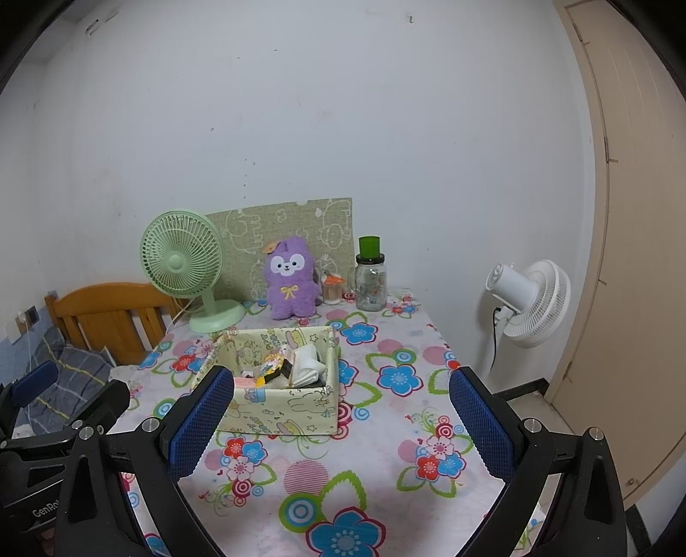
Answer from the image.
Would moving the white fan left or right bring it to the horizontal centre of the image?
left
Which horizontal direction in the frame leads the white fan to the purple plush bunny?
left
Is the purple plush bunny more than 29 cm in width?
No.
